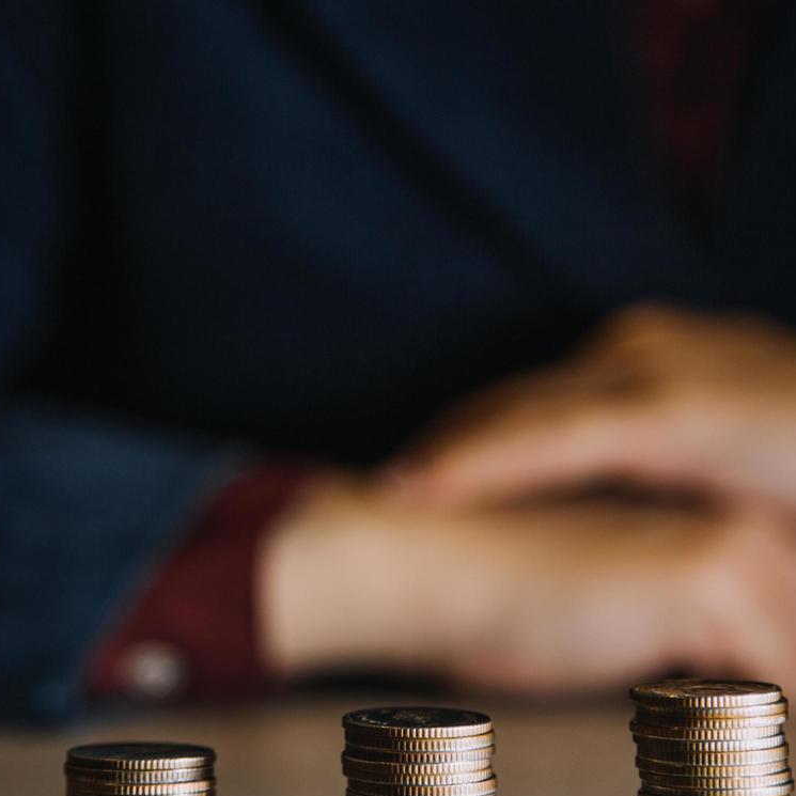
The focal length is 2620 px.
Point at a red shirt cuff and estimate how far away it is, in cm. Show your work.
Location: (200, 599)
Opposite edges: (140, 698), (285, 468)
Size in the image = √((285 − 140)² + (698 − 468)²) = 272 px
True size ≈ 6.4 cm
Distance from the camera = focal length × true size ÷ size in the image = 2620 × 6.4 ÷ 272 = 61.6 cm
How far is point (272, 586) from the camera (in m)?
0.626
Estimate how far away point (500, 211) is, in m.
0.710
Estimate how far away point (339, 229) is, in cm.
72.6
